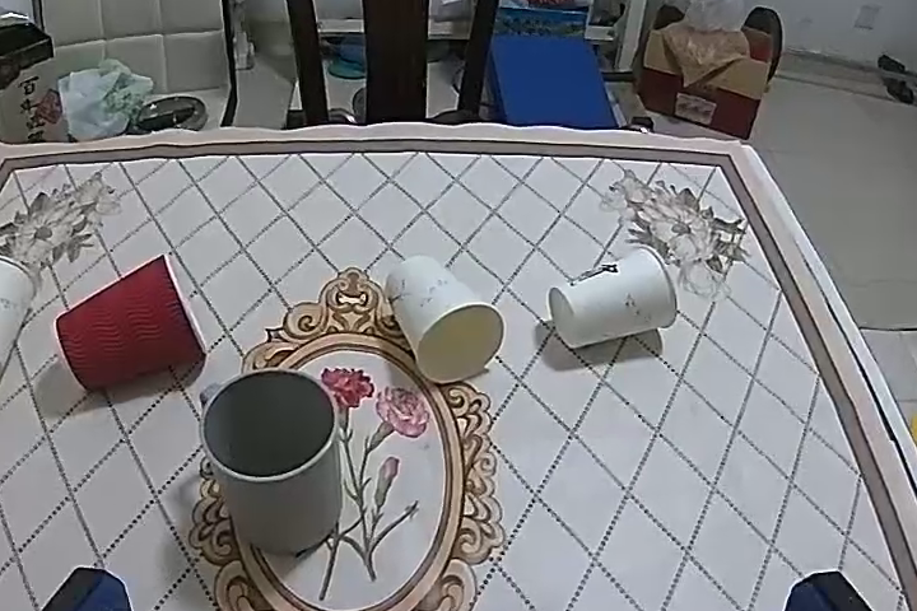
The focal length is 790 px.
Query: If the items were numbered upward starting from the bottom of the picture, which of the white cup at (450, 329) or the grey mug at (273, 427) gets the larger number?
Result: the white cup
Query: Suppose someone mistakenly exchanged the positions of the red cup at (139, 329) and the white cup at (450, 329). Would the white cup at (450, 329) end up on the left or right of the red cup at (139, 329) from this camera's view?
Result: left
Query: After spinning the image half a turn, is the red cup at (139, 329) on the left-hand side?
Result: no
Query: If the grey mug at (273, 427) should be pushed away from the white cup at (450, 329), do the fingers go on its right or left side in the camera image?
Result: right
